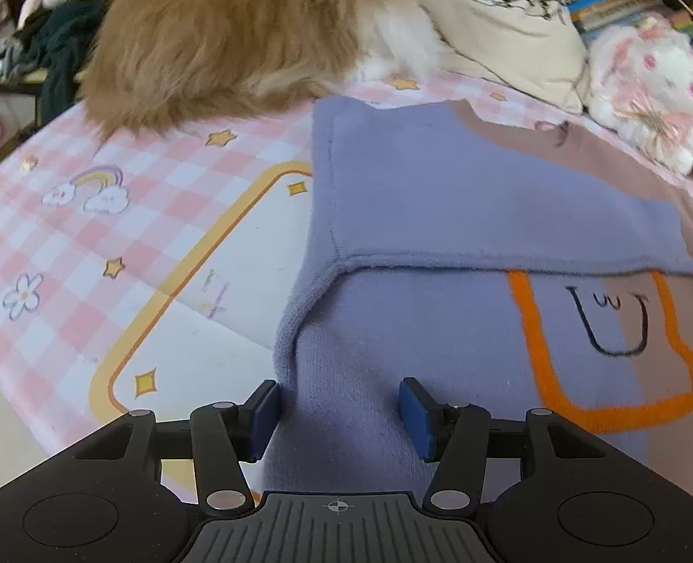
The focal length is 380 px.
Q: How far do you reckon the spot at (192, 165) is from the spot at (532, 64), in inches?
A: Going straight from the spot at (192, 165) to the spot at (532, 64) covers 15.9 in.
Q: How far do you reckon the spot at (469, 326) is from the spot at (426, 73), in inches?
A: Going straight from the spot at (469, 326) to the spot at (426, 73) covers 12.5 in.
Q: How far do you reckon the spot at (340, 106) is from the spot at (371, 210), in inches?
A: Going straight from the spot at (340, 106) to the spot at (371, 210) covers 4.7 in.
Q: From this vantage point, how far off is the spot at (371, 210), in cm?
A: The distance between the lens and the spot at (371, 210) is 21.0 cm.
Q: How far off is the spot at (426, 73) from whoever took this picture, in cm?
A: The spot at (426, 73) has a depth from the camera of 37.0 cm.
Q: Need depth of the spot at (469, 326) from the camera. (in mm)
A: The estimated depth of the spot at (469, 326) from the camera is 174 mm.
